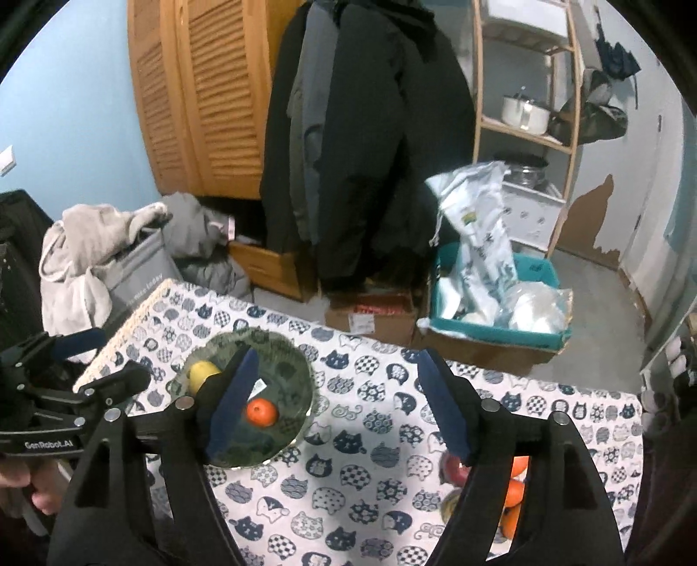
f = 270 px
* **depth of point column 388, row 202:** 62.8 cm
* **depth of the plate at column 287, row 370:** 42.9 cm
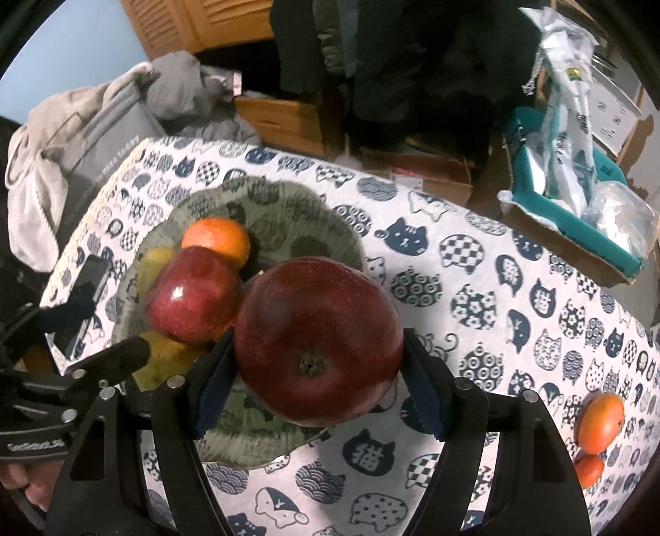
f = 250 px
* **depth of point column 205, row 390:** 7.2 cm
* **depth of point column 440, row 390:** 7.0 cm
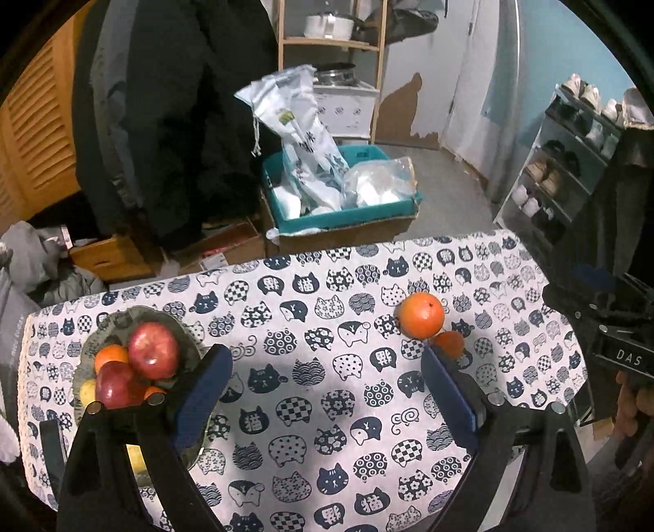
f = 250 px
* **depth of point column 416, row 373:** 30.8 cm
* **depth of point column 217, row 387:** 9.0 cm
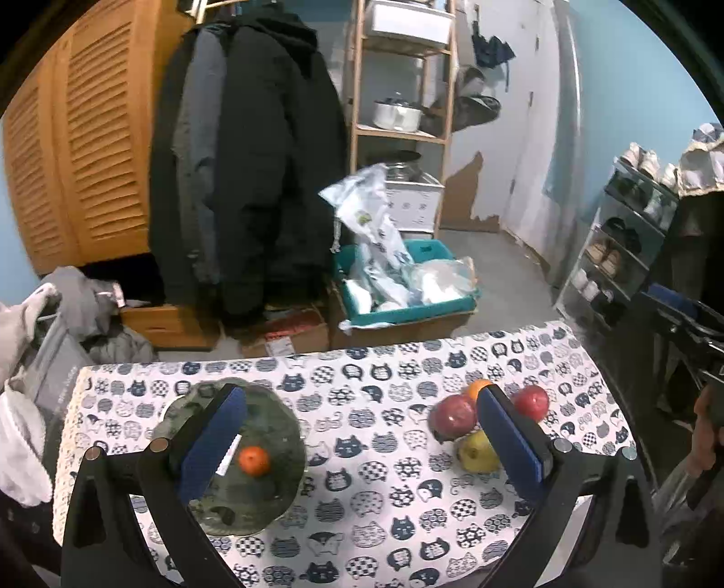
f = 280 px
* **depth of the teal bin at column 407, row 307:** 68.1 cm
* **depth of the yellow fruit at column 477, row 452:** 31.9 cm
